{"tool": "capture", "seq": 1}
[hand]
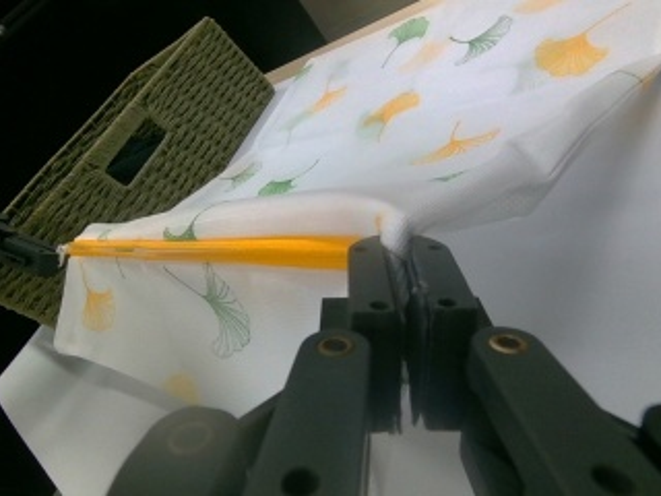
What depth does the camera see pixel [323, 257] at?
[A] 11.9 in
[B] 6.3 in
[B] 6.3 in

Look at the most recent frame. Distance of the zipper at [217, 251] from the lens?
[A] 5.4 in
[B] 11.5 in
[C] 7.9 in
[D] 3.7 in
[C] 7.9 in

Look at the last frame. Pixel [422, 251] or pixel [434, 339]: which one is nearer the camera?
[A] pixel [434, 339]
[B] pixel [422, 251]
[A] pixel [434, 339]

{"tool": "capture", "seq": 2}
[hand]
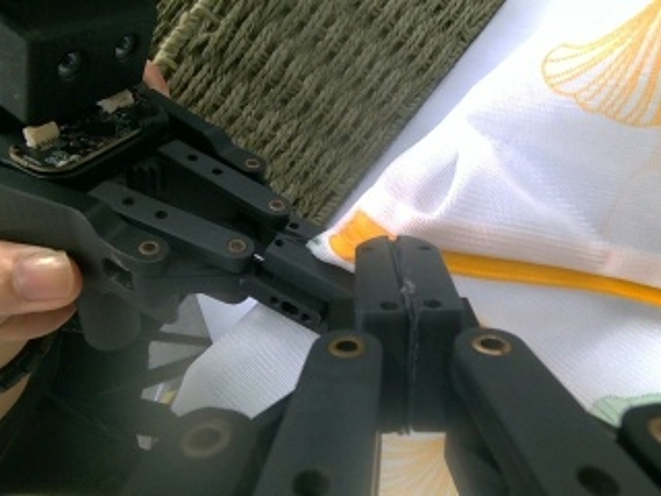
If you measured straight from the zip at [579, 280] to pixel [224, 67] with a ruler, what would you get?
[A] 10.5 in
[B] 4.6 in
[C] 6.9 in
[C] 6.9 in

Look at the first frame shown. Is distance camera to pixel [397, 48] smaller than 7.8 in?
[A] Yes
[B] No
[B] No

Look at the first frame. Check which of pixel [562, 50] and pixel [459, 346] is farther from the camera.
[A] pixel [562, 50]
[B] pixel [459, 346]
[A] pixel [562, 50]

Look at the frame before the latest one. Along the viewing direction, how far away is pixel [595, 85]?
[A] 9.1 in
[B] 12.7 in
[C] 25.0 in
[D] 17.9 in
[A] 9.1 in

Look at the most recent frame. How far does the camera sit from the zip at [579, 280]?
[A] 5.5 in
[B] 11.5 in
[A] 5.5 in

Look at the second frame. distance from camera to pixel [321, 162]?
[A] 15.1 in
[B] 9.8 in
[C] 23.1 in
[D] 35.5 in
[B] 9.8 in

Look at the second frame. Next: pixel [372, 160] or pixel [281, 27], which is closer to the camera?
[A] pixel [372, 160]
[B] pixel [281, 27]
[B] pixel [281, 27]

